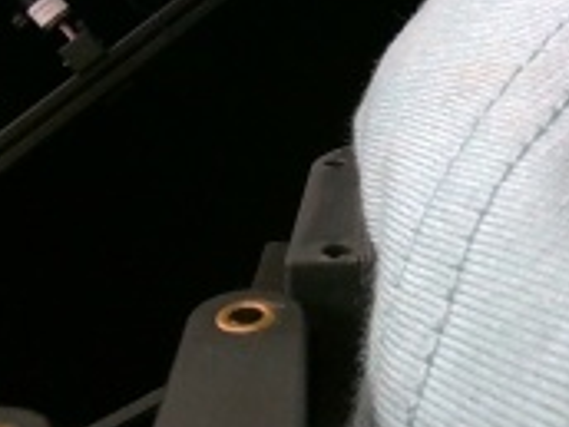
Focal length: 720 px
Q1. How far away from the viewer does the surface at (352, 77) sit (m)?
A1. 0.968

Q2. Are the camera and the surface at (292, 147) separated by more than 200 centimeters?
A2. No

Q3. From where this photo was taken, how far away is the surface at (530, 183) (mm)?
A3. 64

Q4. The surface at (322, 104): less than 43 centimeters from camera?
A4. No

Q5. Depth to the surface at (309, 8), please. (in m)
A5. 0.930

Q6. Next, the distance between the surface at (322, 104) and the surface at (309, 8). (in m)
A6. 0.128

